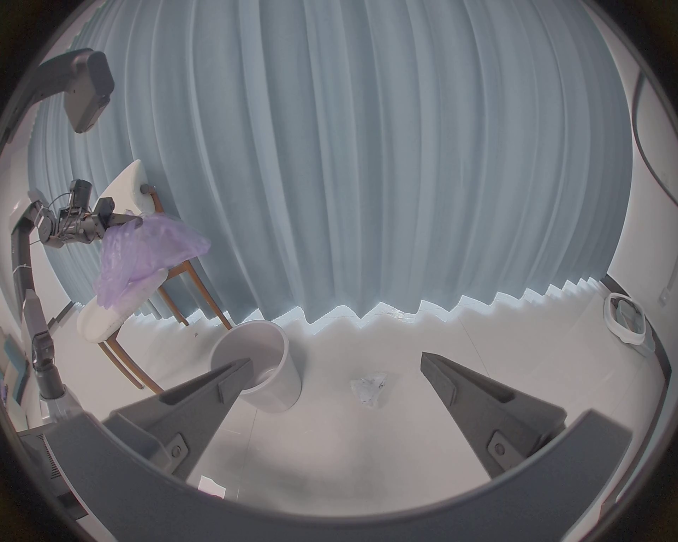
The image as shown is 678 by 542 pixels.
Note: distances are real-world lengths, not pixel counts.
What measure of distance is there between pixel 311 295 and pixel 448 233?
0.549 metres

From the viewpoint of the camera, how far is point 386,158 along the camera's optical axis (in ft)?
1.528

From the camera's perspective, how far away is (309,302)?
0.713 meters

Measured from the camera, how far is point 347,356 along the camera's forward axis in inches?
25.36

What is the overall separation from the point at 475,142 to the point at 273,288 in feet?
2.875

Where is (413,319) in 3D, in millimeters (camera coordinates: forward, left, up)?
(748, -331, -207)

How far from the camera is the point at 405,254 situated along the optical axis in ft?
2.067

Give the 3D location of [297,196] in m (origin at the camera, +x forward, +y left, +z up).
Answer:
(0.507, 0.119, 0.222)

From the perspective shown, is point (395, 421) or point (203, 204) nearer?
point (395, 421)

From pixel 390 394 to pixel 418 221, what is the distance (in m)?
0.550

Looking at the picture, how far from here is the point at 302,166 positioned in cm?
47.6

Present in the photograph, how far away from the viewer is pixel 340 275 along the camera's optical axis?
2.438 feet

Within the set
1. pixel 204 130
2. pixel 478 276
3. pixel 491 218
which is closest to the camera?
pixel 204 130

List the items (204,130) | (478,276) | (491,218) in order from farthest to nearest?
(478,276)
(491,218)
(204,130)

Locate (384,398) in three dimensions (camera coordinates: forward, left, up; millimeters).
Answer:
(488, -143, -393)

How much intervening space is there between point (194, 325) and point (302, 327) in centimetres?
68.8

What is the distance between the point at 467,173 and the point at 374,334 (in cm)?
66.4

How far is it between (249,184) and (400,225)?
1.704ft

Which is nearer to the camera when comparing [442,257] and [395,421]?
[395,421]

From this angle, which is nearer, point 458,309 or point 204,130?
point 204,130

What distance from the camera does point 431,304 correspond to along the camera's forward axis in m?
0.803

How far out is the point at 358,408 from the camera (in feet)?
1.551

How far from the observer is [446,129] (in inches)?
14.54
